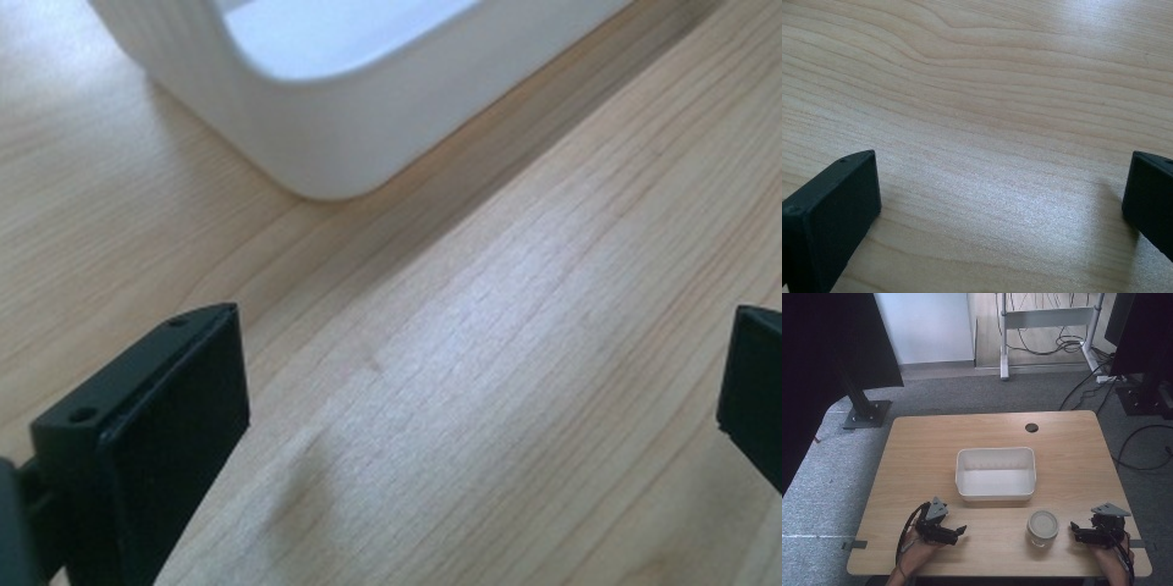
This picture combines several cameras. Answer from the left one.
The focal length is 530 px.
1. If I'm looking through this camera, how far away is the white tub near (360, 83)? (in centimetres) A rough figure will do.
Around 12 centimetres.
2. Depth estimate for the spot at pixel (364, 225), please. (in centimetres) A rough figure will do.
Around 16 centimetres.
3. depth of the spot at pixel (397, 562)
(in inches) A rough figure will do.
Around 4 inches.
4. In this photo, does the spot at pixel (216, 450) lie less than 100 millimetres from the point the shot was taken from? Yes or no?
Yes.
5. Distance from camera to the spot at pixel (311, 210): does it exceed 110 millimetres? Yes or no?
Yes.
